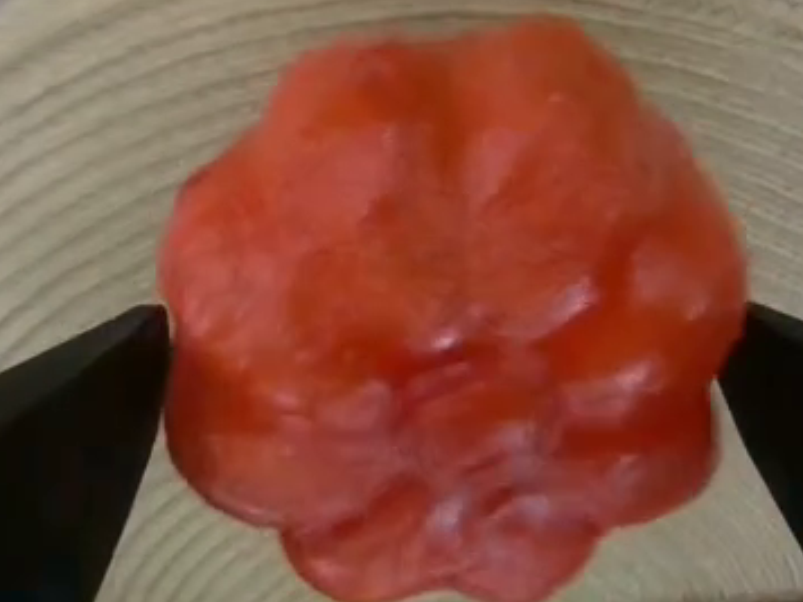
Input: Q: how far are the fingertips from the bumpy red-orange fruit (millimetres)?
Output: Approx. 32 mm.
